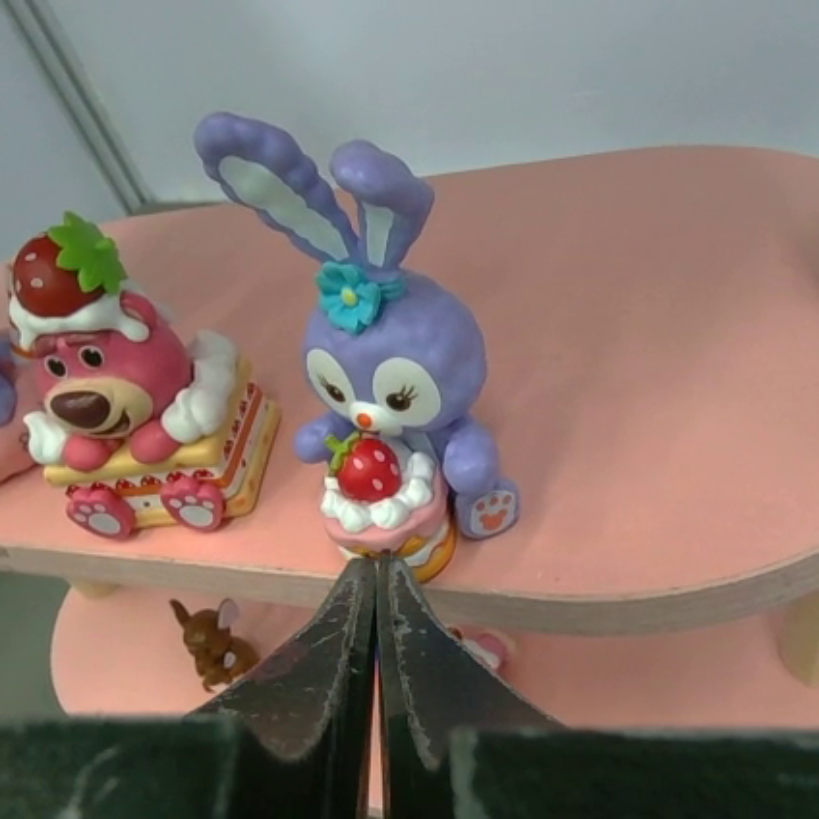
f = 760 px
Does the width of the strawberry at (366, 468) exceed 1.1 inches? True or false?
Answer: false
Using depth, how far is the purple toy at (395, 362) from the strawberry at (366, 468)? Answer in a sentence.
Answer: The strawberry at (366, 468) lies at a distance from the purple toy at (395, 362) of about 0.9 inches.
